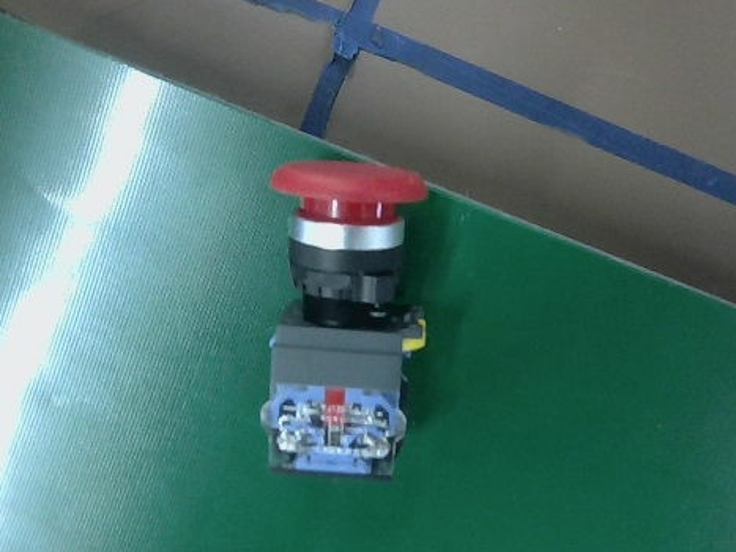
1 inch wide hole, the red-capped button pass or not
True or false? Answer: True.
